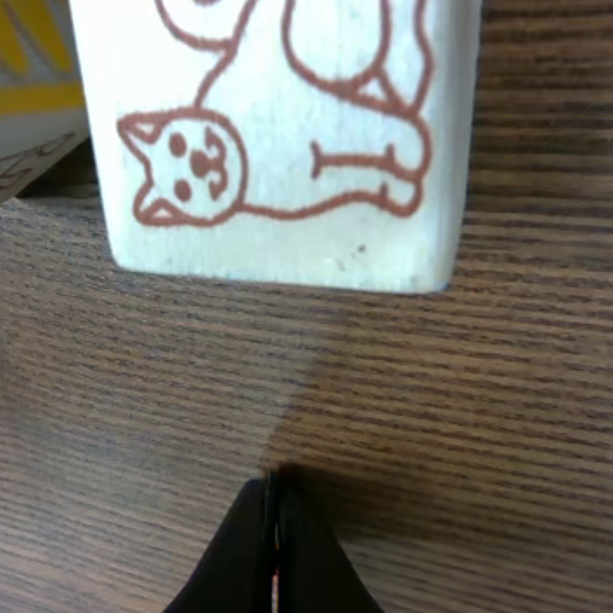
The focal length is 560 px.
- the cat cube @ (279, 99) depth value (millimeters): 41
